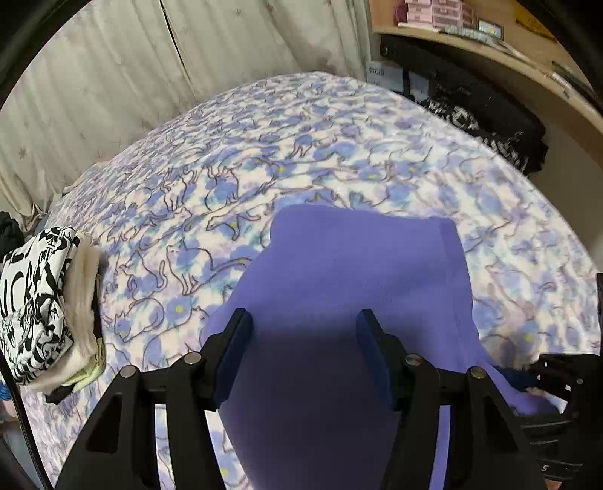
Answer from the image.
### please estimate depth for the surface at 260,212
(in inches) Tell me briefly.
The camera sees the surface at 260,212 at a depth of 13.5 in.

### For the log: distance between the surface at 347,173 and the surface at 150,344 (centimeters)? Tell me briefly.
Straight-line distance, the surface at 347,173 to the surface at 150,344: 40.4 cm.

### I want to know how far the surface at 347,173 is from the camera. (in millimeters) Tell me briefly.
The surface at 347,173 appears at a camera distance of 371 mm.

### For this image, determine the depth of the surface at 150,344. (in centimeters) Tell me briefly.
Looking through the camera, the surface at 150,344 is about 25.5 cm away.

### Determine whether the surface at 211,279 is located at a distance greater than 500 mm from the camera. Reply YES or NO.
NO.

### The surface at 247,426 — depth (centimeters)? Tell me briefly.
The estimated depth of the surface at 247,426 from the camera is 10.1 cm.

